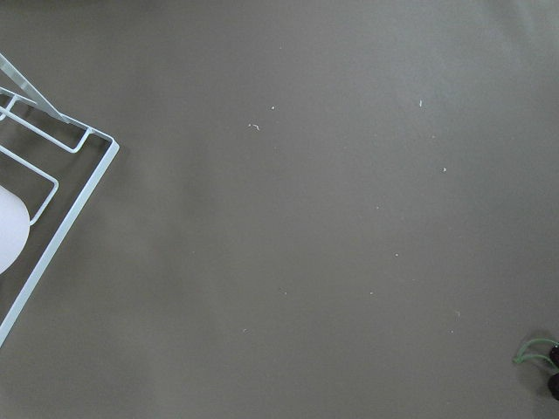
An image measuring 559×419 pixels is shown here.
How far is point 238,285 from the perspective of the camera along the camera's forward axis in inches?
13.63

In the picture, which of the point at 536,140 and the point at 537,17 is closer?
the point at 536,140

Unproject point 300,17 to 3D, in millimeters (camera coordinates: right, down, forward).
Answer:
(22, -201, 420)

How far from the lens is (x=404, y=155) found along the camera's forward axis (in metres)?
0.39

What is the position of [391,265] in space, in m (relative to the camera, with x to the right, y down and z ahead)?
(0.098, 0.048, 0.358)

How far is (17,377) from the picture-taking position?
31.8 centimetres

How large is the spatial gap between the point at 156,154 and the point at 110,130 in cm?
5.0

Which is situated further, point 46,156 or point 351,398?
point 46,156

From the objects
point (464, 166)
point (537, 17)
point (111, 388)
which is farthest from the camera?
point (537, 17)

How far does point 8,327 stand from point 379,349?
303mm

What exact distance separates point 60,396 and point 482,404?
0.34 m

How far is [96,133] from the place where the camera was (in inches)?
14.57

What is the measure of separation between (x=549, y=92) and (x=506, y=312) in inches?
9.12

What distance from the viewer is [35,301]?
0.33 m

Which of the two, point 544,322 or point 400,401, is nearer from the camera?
point 400,401

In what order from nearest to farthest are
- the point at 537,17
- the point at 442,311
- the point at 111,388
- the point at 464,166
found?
1. the point at 111,388
2. the point at 442,311
3. the point at 464,166
4. the point at 537,17

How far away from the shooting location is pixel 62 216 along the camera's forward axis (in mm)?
353

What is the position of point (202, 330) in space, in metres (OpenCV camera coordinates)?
(-0.064, 0.098, 0.335)

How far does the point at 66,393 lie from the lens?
1.042 feet

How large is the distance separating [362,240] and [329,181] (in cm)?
6.2

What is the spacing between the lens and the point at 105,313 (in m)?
0.33

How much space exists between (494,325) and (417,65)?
0.26 meters

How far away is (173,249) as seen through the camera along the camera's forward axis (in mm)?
351
